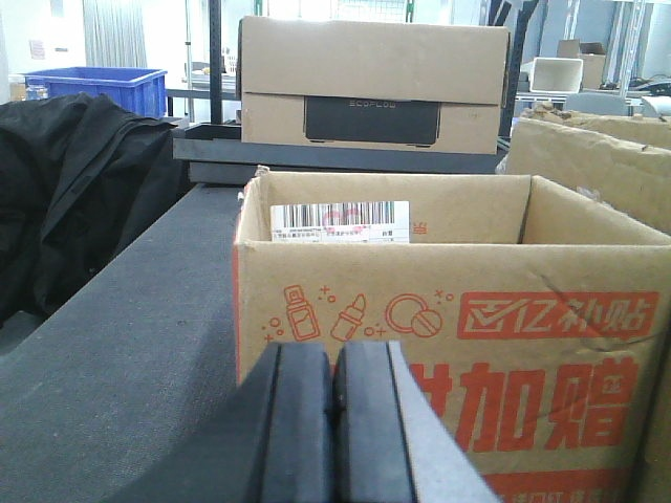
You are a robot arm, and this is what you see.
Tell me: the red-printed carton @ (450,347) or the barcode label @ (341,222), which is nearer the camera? The red-printed carton.
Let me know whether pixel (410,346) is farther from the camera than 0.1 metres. Yep.
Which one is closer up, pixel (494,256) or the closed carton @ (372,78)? Pixel (494,256).
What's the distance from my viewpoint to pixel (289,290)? Approx. 0.22 metres.
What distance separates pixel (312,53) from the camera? Approx. 0.94 metres.
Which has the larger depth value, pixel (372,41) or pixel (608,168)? Pixel (372,41).
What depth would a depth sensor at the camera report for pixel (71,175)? Approx. 1.01 metres.
